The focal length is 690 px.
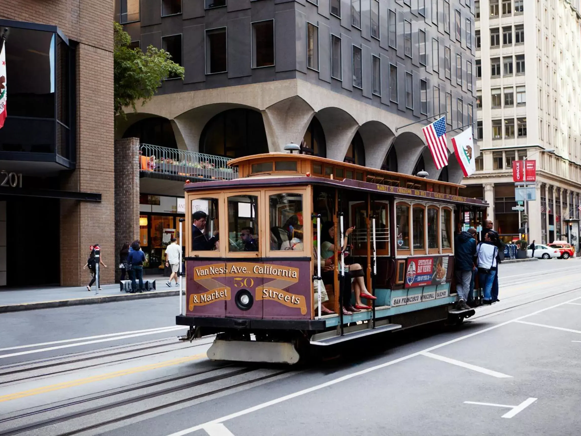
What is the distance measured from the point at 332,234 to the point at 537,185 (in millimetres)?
69172

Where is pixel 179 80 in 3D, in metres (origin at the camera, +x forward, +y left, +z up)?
(35.55, 5.74, 7.11)

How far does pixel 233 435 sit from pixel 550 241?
7967 cm

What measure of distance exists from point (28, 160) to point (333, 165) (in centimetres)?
1576

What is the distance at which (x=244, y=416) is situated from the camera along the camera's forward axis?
6756 mm

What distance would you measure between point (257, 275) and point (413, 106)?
37.1 m

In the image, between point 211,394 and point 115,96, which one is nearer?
point 211,394

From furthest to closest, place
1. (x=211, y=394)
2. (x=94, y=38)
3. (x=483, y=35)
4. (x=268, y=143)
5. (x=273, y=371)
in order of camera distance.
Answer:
(x=483, y=35) > (x=268, y=143) > (x=94, y=38) > (x=273, y=371) > (x=211, y=394)

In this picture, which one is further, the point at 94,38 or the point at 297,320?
the point at 94,38

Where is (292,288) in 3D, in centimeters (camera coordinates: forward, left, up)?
(910, -3, -93)

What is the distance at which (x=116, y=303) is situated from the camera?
20050 millimetres

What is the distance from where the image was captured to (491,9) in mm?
76858

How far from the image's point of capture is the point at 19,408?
7.28 metres

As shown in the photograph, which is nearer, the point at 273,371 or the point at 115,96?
the point at 273,371

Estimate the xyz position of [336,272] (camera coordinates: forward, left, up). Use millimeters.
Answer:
(9732, -646, -771)

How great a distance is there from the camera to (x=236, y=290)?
9.42 m

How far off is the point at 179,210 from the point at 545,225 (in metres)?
54.8

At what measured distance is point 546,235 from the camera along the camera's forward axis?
76522 mm

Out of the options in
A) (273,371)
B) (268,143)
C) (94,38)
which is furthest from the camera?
(268,143)

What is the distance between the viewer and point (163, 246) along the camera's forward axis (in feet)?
108

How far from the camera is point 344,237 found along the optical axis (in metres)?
9.95

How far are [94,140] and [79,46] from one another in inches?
138

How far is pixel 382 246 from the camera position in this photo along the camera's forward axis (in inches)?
445
